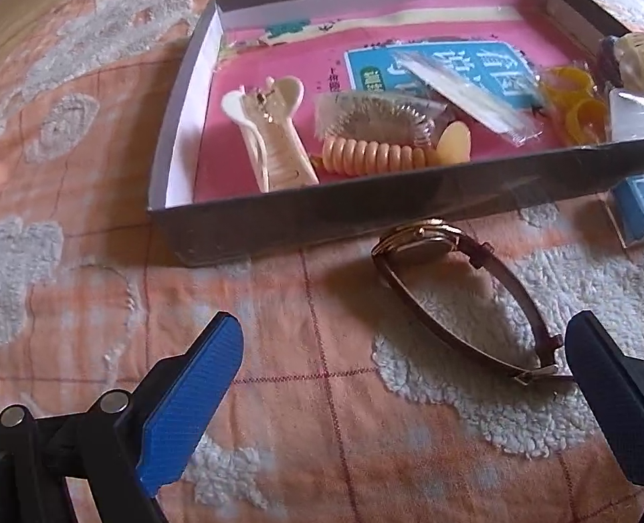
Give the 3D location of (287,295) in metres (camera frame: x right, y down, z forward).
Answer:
(-0.015, 0.014, 0.173)

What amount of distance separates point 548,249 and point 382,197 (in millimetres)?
83

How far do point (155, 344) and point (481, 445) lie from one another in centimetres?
13.6

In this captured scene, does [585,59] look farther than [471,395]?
Yes

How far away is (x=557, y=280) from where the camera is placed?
161mm

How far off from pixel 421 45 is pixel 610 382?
25.1 cm

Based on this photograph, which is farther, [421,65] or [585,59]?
[585,59]

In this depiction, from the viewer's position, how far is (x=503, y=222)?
0.578 ft

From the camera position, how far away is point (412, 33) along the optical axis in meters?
0.267

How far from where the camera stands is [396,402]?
0.147 meters

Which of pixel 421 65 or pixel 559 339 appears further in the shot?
pixel 421 65

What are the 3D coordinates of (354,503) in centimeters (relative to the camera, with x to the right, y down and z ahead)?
(0.7, 8.8, 13.0)

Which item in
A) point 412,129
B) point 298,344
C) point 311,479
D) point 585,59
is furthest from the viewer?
point 585,59

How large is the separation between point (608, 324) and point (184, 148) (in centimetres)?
22.1

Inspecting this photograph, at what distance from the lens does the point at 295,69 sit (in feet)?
0.832

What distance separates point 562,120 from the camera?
0.194m

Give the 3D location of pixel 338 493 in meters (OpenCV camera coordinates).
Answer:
(0.002, 0.084, 0.133)

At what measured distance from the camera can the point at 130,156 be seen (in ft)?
0.762

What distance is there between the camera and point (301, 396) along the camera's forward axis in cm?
15.2

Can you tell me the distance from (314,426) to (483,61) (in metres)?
0.239

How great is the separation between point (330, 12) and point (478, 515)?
342 mm

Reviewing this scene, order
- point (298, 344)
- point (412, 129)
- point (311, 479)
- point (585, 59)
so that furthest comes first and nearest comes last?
point (585, 59)
point (412, 129)
point (298, 344)
point (311, 479)

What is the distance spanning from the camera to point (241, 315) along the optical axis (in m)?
0.172
